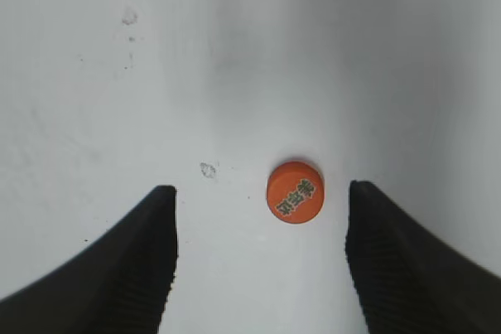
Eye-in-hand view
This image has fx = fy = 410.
the cap at (294,192) distance along gripper axis = 6.8 centimeters.
the cap at (294,192) horizontal side vs hand = Right.
